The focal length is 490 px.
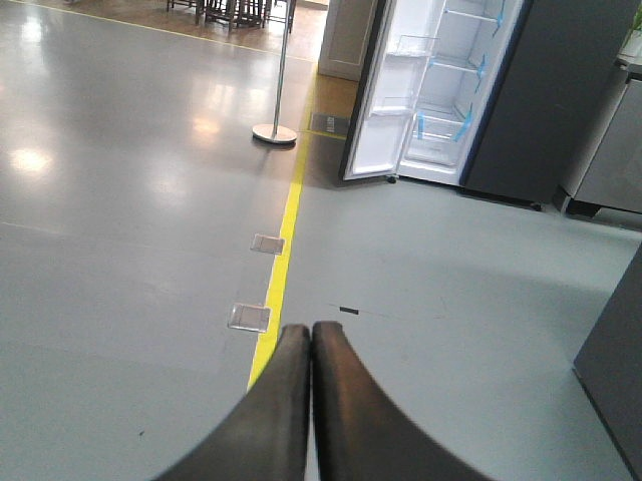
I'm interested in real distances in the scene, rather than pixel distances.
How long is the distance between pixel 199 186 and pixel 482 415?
4.892 ft

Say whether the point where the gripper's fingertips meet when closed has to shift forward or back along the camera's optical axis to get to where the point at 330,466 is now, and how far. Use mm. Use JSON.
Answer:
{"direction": "back", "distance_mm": 54}

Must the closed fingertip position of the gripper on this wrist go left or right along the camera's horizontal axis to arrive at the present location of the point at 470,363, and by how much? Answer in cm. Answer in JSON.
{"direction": "right", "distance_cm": 49.2}

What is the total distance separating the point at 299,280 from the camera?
1.738 m

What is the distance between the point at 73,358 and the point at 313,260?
881 mm

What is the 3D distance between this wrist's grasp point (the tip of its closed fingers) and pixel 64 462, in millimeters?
1140

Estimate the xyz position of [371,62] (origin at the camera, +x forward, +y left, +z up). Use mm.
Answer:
(2207, -282, 697)

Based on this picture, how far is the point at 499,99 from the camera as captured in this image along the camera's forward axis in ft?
8.064

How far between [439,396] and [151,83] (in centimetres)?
307.5

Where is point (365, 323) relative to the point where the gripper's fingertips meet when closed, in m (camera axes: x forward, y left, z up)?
(1.468, -0.184, -0.302)

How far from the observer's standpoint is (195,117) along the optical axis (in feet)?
10.242

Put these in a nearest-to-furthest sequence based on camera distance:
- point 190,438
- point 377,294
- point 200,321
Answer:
point 190,438 → point 200,321 → point 377,294

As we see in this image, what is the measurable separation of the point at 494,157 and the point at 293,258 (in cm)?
134.6

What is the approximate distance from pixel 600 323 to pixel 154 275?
137.9 centimetres

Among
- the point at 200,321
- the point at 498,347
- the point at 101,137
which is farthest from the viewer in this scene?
the point at 101,137

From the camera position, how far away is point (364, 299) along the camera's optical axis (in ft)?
5.597

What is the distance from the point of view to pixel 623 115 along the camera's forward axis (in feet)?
8.082

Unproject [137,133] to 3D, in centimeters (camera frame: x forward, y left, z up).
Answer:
(271.2, 92.5, 46.7)

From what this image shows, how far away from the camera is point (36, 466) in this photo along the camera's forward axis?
101.1cm

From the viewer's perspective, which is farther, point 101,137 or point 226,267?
point 101,137

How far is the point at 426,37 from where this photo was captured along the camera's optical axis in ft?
7.561

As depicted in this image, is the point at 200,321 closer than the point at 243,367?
No

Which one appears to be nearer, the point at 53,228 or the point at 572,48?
the point at 53,228

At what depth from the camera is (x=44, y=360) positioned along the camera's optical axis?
1.250 m

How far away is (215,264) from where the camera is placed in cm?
174.0

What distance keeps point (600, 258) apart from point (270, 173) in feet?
5.307

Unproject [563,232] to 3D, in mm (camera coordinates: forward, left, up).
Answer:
(2500, -1277, -68)
